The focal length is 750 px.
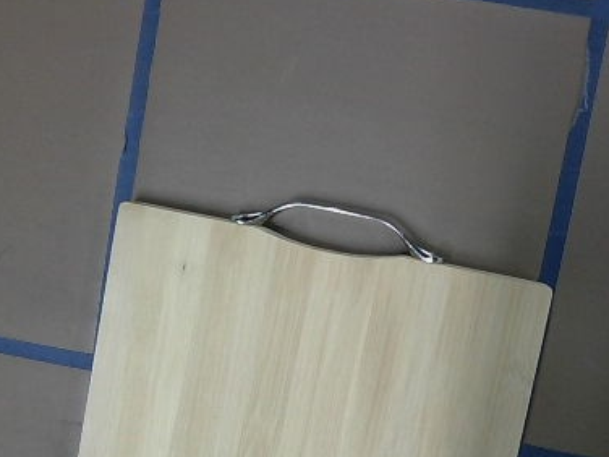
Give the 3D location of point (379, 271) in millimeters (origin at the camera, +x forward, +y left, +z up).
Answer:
(404, -41, -23)

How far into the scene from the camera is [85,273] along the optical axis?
446 mm

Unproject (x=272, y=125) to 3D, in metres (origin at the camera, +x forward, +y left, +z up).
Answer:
(0.422, 0.017, 0.057)

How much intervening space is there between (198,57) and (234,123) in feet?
0.138

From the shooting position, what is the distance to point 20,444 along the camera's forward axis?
0.459 meters

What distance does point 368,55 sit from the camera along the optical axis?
411 millimetres

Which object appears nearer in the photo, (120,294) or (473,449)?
(473,449)

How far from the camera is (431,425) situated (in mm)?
400

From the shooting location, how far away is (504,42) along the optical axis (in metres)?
0.397

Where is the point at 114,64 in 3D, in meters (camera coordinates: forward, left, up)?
(0.439, 0.107, 0.093)

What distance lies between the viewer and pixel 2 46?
17.81 inches

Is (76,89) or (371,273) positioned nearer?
(371,273)

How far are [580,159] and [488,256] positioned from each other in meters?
0.070

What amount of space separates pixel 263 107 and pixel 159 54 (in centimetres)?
6.7

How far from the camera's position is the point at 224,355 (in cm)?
42.0

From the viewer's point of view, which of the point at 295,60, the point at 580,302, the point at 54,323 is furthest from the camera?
the point at 54,323

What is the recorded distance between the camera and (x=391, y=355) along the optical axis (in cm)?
40.3

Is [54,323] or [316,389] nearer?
[316,389]

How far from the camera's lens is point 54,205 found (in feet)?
1.472

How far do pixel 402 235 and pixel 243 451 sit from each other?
15.0cm

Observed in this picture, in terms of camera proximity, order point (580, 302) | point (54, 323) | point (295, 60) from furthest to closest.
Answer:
point (54, 323) → point (295, 60) → point (580, 302)

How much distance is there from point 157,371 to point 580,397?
0.234 meters

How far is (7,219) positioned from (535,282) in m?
0.305
